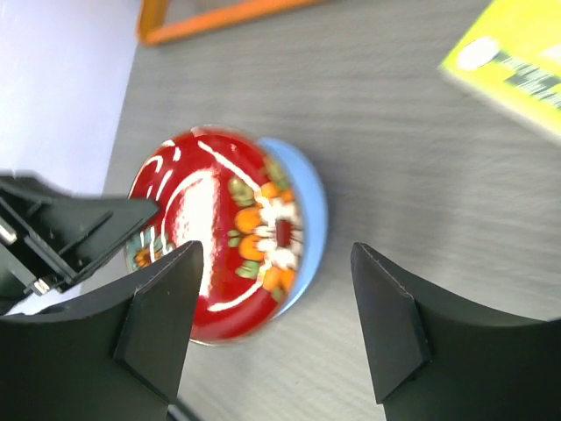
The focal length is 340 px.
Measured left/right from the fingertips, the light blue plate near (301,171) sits 0.8 inches to the right.
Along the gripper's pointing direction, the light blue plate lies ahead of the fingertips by 6.5 inches.
